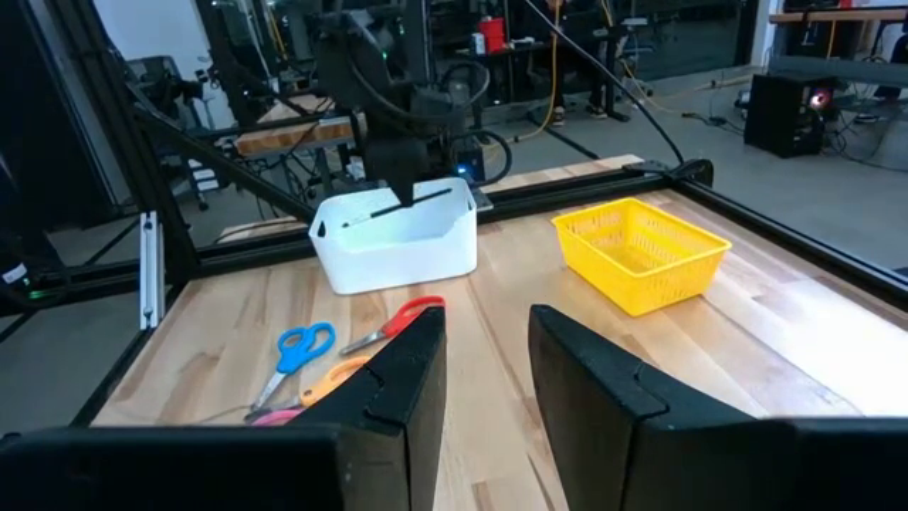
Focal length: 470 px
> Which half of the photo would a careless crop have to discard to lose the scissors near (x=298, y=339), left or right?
Left.
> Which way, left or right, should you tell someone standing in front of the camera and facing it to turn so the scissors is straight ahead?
Right.
